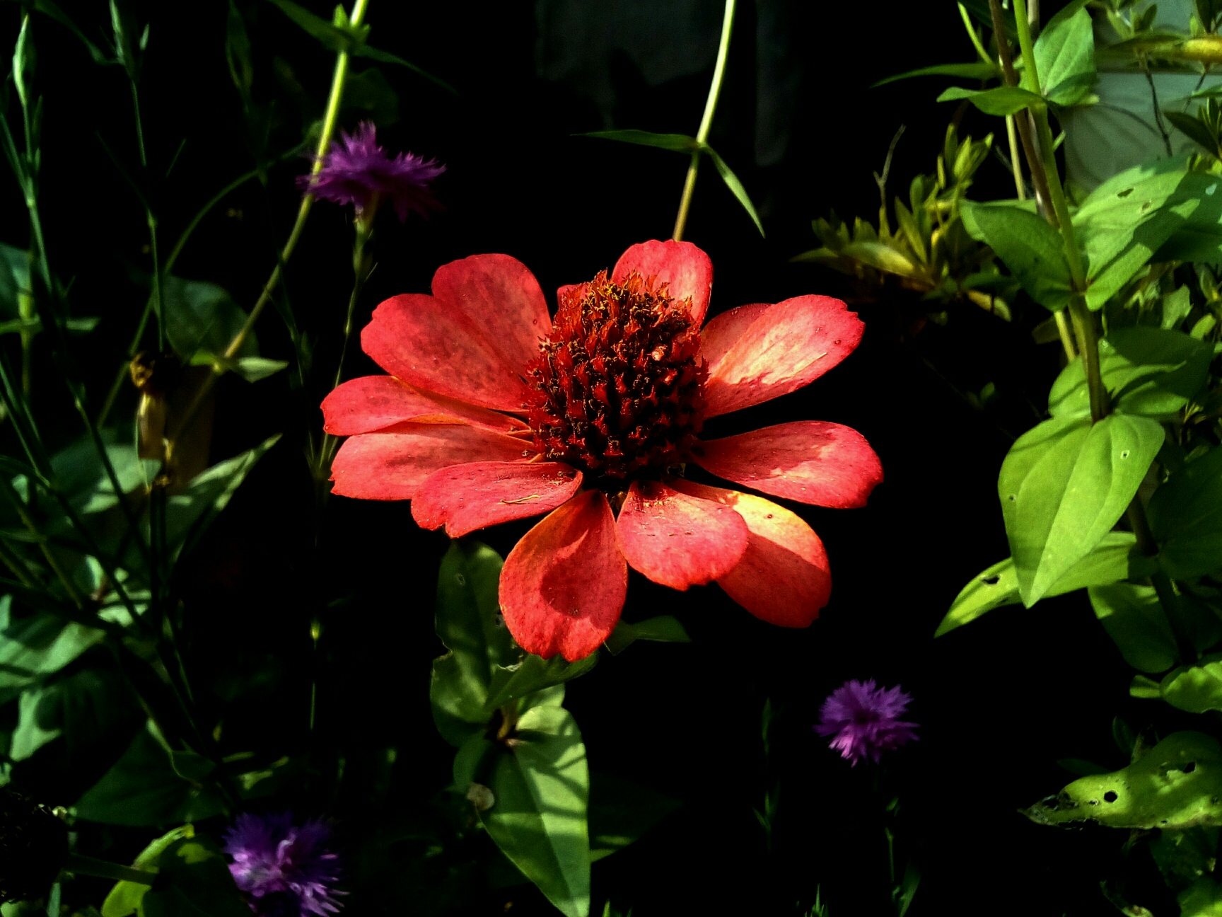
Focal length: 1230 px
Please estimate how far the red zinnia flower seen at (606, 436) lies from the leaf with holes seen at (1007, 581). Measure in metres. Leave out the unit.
0.059
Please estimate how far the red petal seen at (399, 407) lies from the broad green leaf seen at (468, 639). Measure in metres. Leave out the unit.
0.038
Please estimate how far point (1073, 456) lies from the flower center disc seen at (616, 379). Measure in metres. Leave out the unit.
0.057
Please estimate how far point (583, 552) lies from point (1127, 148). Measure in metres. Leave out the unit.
0.141
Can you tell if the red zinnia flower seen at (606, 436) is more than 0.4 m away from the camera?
No.
